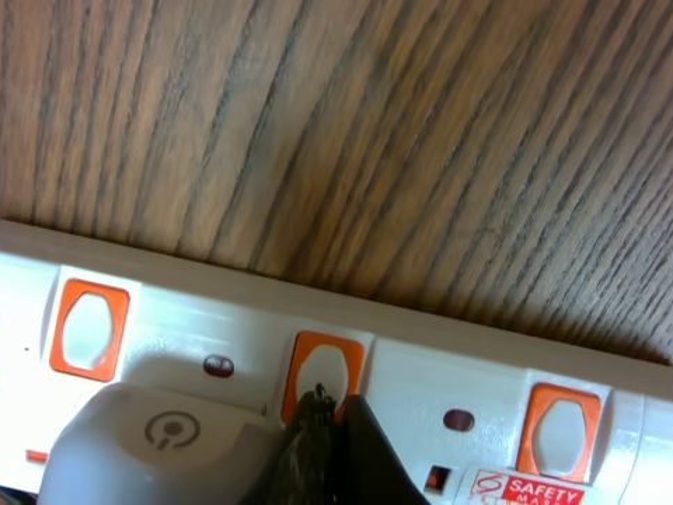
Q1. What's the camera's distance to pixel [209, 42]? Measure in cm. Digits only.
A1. 10.2

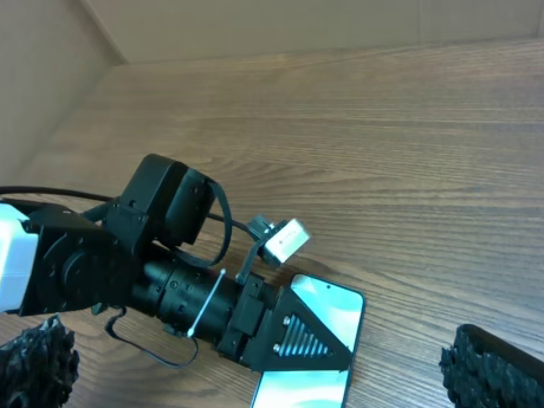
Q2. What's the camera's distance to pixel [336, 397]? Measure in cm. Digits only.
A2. 33.7

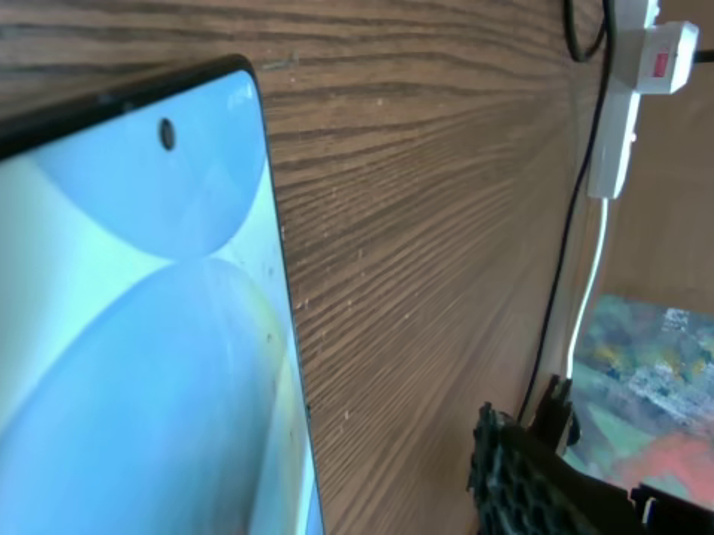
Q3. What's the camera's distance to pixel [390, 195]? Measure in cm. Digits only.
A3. 14.5

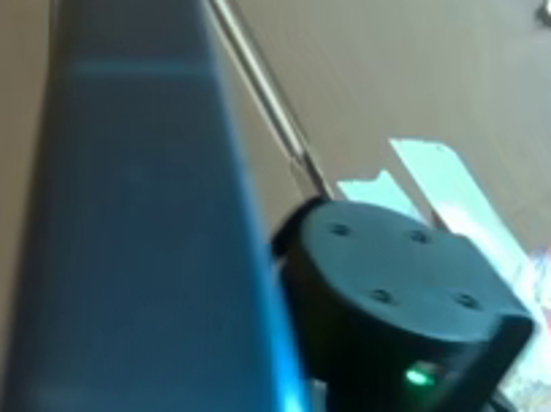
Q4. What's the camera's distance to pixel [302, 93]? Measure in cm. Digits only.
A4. 95.5

